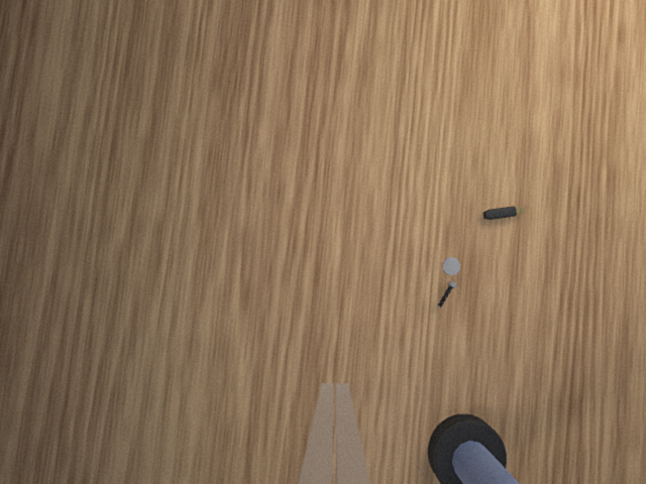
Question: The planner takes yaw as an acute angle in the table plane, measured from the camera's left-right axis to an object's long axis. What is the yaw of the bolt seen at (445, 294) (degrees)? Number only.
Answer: 58

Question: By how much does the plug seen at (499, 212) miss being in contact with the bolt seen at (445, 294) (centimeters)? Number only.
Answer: 9.2

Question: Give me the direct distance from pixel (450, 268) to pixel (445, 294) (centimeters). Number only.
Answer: 3.4

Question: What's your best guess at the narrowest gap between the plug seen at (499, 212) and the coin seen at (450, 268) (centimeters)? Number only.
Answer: 6.3

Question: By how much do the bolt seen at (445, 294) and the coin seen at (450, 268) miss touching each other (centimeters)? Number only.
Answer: 0.8

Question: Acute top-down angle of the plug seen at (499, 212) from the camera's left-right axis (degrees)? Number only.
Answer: 8

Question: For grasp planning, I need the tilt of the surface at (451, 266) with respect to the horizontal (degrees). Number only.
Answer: 0

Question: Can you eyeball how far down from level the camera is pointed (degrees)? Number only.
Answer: 85

